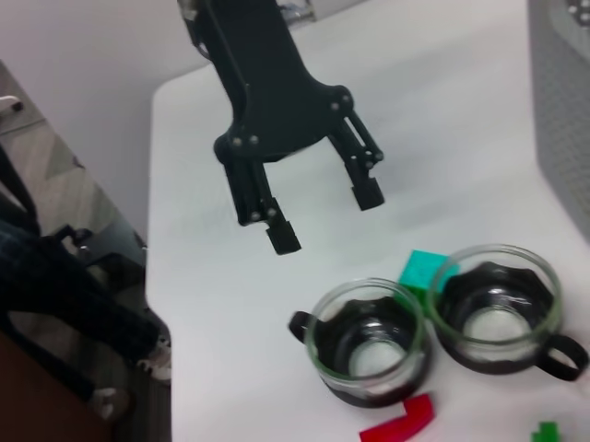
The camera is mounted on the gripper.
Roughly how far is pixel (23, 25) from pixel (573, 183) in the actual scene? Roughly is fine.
66 centimetres
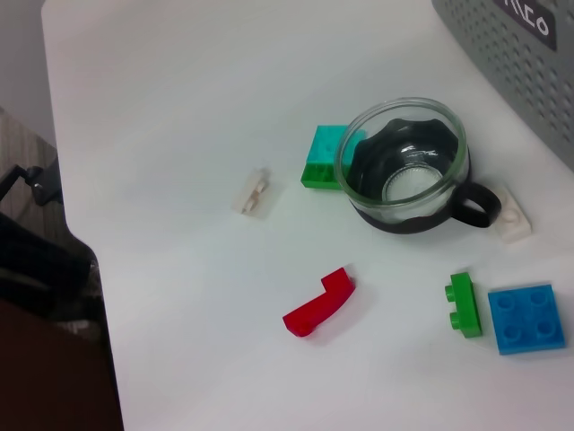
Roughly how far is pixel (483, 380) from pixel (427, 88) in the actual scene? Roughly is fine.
20 centimetres
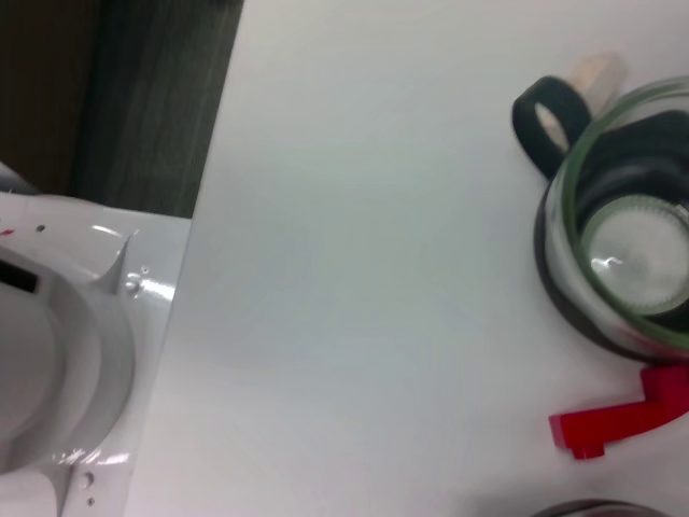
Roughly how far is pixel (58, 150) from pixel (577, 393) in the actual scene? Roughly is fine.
104 centimetres
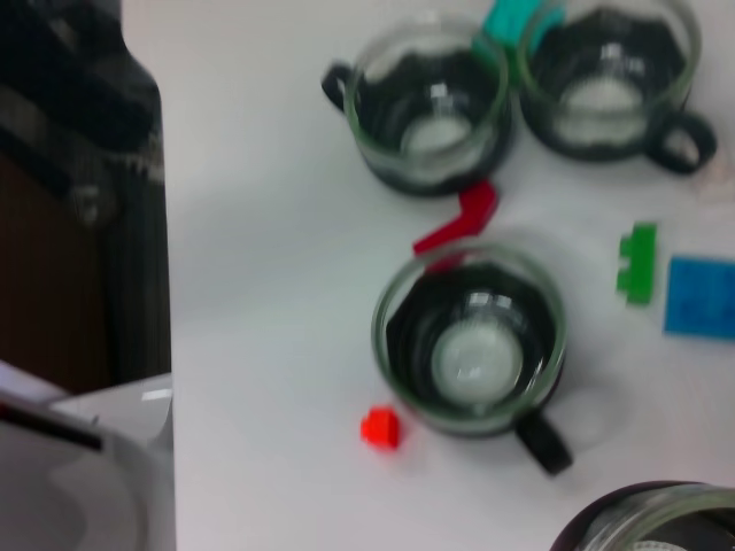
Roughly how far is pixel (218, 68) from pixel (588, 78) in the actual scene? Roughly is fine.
22 centimetres
